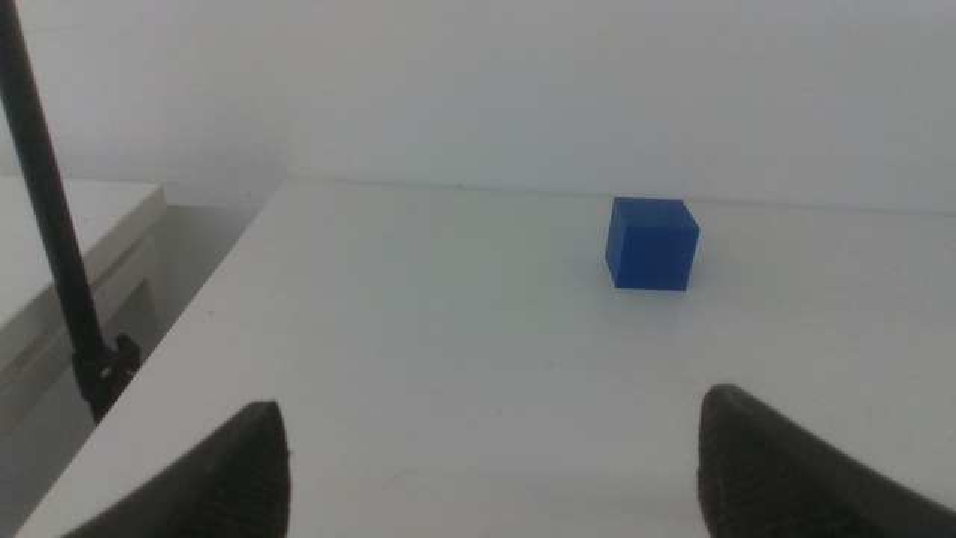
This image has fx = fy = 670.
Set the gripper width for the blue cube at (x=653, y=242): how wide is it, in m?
Approximately 0.063 meters.

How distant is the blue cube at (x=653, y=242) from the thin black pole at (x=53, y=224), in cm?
Approximately 39.1 centimeters.

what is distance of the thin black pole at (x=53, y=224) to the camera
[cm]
Approximately 42.9 centimeters.

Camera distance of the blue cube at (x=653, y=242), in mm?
Approximately 467 millimeters.

